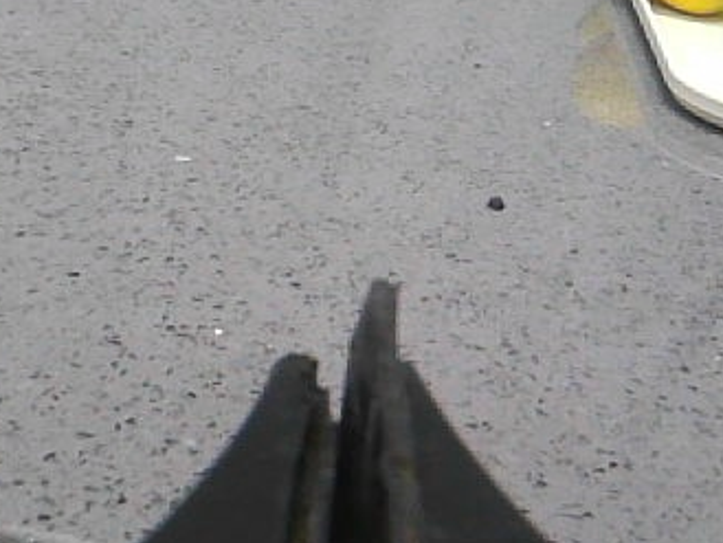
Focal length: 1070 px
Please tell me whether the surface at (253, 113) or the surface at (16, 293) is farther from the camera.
the surface at (253, 113)
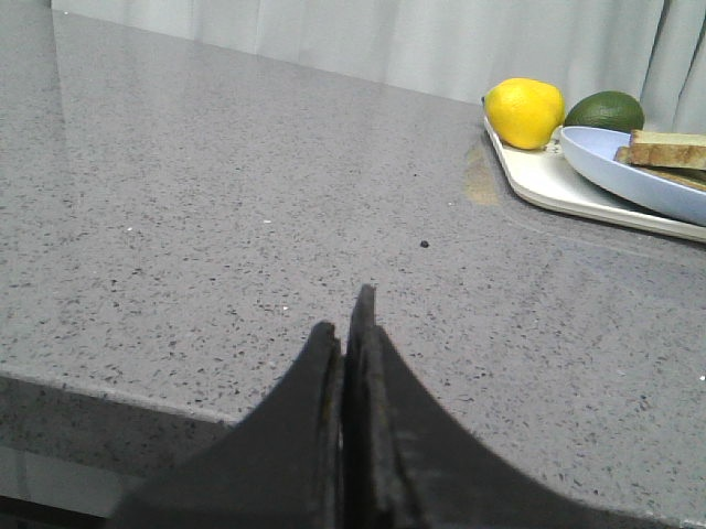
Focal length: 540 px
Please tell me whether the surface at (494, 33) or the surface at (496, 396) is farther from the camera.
the surface at (494, 33)
